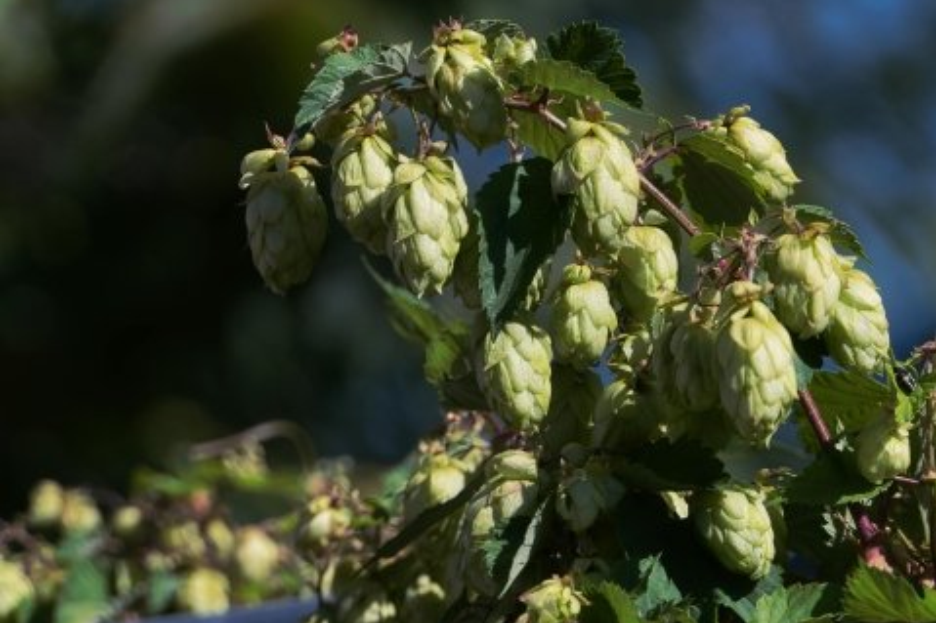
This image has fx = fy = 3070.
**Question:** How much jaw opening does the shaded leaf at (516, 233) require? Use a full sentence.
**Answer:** The span of the shaded leaf at (516, 233) from edge to edge is 23 millimetres.

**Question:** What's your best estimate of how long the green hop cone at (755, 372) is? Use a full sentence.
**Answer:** In the real world, the longest dimension of the green hop cone at (755, 372) is about 39 millimetres.

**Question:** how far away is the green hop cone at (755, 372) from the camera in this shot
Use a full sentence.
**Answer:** The camera is separated from the green hop cone at (755, 372) by 759 millimetres.

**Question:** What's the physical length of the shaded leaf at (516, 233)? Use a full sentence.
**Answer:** The longest visible dimension of the shaded leaf at (516, 233) is 46 millimetres.

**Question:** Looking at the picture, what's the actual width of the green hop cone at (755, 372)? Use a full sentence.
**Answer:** To grasp the green hop cone at (755, 372), the gripper must open about 19 millimetres.

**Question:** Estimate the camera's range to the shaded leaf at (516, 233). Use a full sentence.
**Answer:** The range from the camera to the shaded leaf at (516, 233) is 824 millimetres.

